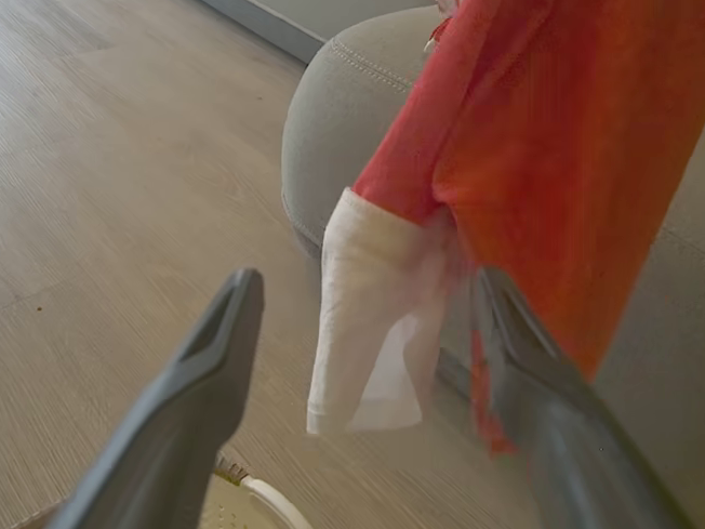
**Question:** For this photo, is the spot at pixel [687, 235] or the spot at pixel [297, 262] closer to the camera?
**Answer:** The spot at pixel [687, 235].

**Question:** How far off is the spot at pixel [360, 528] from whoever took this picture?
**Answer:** About 52.9 centimeters.

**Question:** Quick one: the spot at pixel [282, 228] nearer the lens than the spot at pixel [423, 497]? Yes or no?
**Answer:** No.

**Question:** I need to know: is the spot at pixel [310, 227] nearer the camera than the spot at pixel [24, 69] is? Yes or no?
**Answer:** Yes.

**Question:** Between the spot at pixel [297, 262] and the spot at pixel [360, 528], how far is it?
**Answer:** About 35.4 centimeters.

